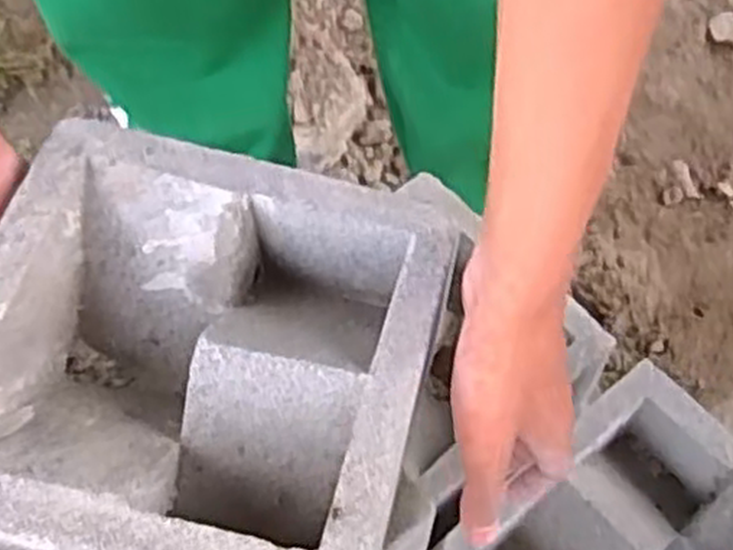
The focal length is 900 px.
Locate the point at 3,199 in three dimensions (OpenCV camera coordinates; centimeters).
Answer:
(-16.6, -3.2, 44.2)

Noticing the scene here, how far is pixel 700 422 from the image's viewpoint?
556 mm

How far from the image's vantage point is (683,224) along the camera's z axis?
108.0 cm

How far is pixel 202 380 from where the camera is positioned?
0.397 metres

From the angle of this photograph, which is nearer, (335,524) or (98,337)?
(335,524)

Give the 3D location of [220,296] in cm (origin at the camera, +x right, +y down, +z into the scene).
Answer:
(-6.9, 1.2, 43.9)

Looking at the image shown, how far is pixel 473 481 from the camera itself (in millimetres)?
399

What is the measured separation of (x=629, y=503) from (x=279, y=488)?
267 mm

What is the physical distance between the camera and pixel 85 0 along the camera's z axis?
2.138 ft

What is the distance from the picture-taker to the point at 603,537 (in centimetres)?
53.5

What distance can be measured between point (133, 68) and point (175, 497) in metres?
0.390

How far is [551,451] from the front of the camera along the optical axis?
429 millimetres

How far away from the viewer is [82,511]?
0.350 m

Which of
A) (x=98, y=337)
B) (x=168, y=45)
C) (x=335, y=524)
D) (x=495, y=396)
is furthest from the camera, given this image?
(x=168, y=45)

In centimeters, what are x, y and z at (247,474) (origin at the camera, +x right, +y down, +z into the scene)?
(-5.2, 8.9, 39.8)

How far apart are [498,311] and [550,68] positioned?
0.100 metres

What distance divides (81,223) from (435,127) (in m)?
0.390

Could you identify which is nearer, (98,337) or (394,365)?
(394,365)

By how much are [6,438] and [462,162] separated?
47.7cm

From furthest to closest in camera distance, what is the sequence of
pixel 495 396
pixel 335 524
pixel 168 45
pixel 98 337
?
pixel 168 45 → pixel 98 337 → pixel 495 396 → pixel 335 524

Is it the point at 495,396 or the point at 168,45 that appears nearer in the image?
the point at 495,396

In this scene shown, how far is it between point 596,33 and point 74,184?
9.64 inches

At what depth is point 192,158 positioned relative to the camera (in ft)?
1.460
